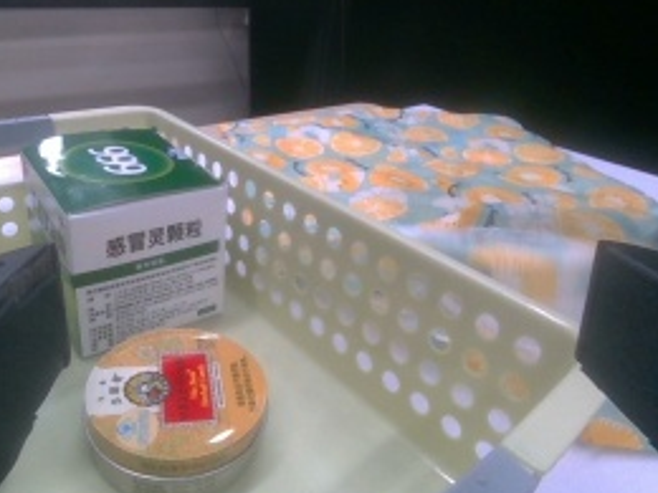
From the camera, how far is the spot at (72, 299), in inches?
9.1

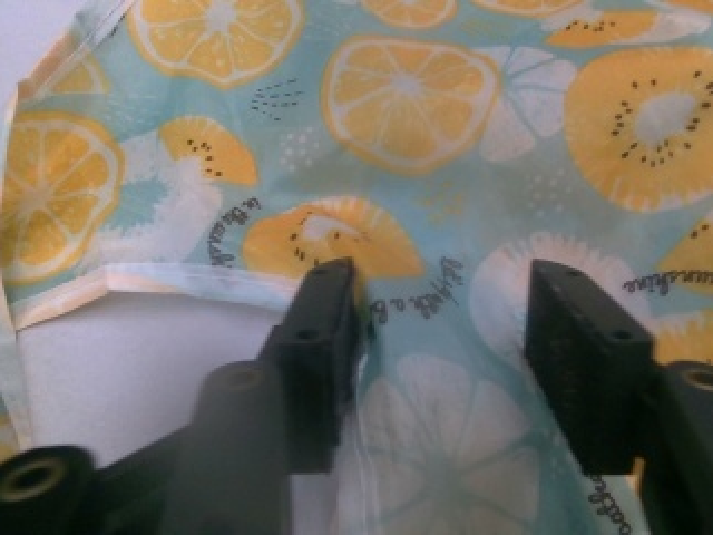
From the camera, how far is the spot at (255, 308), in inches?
4.4

